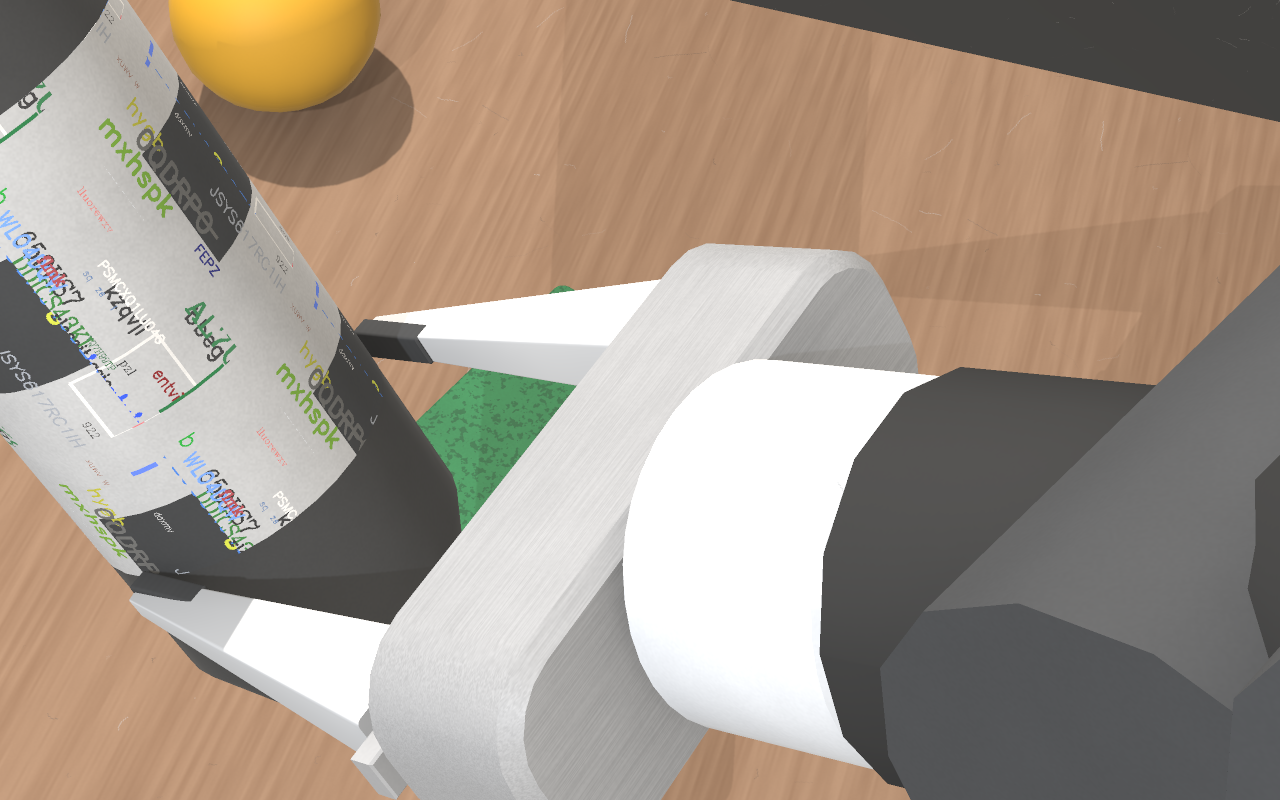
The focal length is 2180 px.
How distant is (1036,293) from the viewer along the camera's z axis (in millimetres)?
806

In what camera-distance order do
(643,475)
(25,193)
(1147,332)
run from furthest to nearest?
(1147,332) > (25,193) > (643,475)

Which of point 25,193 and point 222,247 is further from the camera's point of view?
point 222,247

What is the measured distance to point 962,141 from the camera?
85.4 centimetres

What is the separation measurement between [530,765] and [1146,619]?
5.09 inches

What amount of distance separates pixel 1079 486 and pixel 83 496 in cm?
24.2

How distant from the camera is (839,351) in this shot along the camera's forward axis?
41.8 centimetres

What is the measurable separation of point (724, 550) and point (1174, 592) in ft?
0.328

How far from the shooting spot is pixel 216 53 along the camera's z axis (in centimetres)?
81.0

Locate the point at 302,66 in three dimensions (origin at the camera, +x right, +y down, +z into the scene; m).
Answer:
(-0.125, -0.124, 0.812)

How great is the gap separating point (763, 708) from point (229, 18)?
50.7 centimetres

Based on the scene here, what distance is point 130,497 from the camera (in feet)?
1.519

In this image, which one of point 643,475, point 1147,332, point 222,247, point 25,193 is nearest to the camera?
point 643,475

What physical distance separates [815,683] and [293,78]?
51.7 centimetres

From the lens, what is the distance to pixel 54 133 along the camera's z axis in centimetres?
42.0

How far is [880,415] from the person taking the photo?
35.6cm

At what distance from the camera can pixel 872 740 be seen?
347 mm

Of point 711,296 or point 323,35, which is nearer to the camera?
point 711,296

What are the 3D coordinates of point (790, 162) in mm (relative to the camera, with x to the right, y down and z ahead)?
(58, -92, 845)

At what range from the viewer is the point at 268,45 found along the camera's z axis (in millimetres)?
804

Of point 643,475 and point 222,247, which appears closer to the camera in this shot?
point 643,475

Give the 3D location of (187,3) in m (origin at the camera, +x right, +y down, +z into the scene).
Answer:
(-0.168, -0.147, 0.810)
